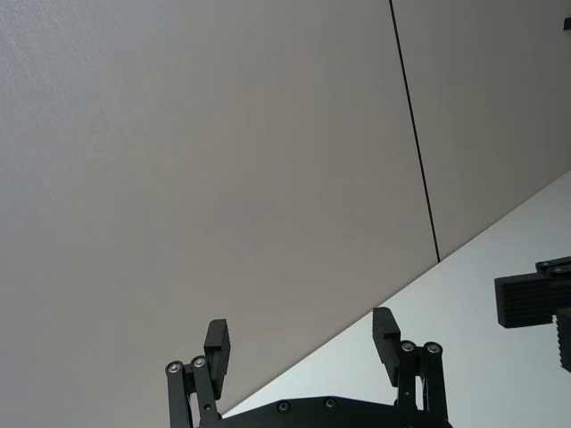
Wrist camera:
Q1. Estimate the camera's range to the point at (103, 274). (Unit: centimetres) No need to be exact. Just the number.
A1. 29

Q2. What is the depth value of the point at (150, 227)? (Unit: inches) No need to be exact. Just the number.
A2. 12

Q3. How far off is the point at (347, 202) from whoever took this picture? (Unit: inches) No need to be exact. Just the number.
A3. 16

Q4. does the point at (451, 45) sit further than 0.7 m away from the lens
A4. No

